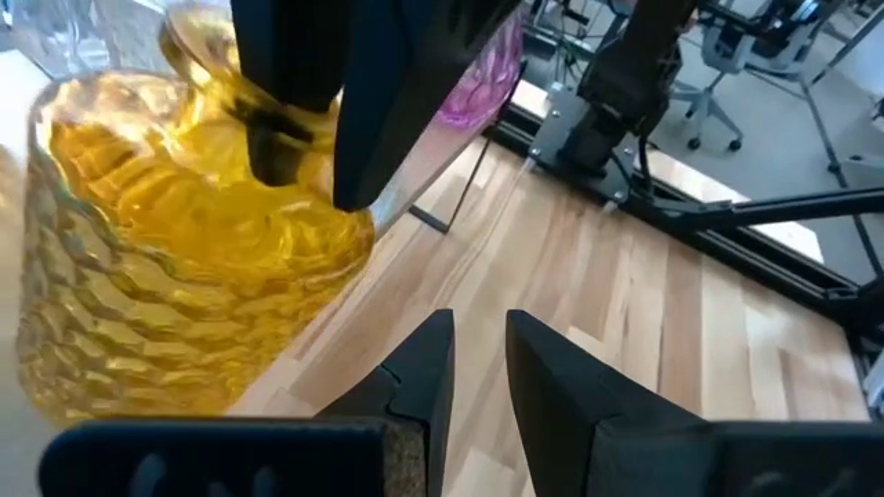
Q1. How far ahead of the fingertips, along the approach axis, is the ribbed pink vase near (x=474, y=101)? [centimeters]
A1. 18.4 centimeters in the pointing direction.

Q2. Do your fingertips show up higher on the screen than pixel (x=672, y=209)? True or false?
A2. False.

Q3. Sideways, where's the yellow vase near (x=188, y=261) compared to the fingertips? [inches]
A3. Approximately 2.2 inches to the left.

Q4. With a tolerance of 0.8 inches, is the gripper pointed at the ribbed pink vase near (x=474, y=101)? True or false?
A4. false

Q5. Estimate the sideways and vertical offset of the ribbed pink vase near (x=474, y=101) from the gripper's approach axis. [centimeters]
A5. Move the gripper 0.7 centimeters to the right and 4.9 centimeters up.

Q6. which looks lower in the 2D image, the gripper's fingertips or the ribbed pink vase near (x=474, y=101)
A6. In the 2D image, the gripper's fingertips appear lower than the ribbed pink vase near (x=474, y=101).

